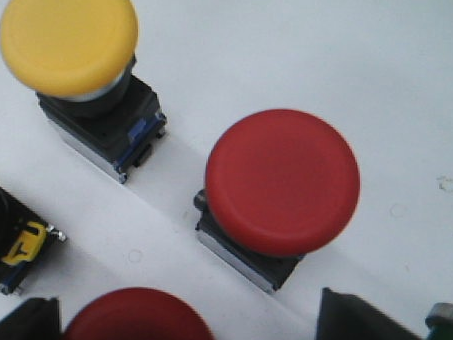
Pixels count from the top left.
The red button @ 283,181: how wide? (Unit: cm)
3.8 centimeters.

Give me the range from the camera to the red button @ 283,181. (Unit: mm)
121 millimeters.

